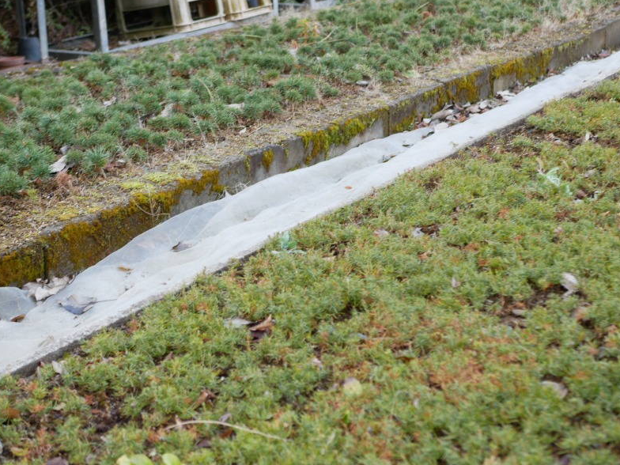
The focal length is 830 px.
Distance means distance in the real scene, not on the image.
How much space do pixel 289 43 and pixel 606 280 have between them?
16.5ft

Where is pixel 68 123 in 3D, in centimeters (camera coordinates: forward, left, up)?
(545, 159, 72)

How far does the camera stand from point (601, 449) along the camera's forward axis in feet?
8.65

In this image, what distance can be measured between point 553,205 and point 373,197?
3.17ft

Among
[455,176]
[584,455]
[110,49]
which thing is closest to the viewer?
[584,455]

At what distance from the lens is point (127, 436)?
2.94 meters

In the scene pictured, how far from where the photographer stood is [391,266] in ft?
12.7

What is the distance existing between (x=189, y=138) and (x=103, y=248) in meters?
1.30

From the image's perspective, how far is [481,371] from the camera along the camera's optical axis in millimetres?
3073

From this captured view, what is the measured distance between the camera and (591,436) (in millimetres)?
2670

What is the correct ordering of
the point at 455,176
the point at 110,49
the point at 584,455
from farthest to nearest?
the point at 110,49, the point at 455,176, the point at 584,455

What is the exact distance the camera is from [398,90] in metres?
6.47

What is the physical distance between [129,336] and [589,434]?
187 centimetres

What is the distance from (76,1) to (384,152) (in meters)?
6.24

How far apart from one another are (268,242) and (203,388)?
1.17m

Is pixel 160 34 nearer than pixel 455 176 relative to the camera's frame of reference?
No

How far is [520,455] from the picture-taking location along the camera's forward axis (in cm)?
262

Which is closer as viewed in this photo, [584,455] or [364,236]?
[584,455]

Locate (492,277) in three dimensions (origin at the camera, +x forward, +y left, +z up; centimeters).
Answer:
(370, -80, -20)

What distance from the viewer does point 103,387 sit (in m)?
3.24

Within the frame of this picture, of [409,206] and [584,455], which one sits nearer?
[584,455]

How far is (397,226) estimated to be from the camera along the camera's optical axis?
169 inches

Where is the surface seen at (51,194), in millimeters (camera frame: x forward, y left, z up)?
(4683, 1461, 217)
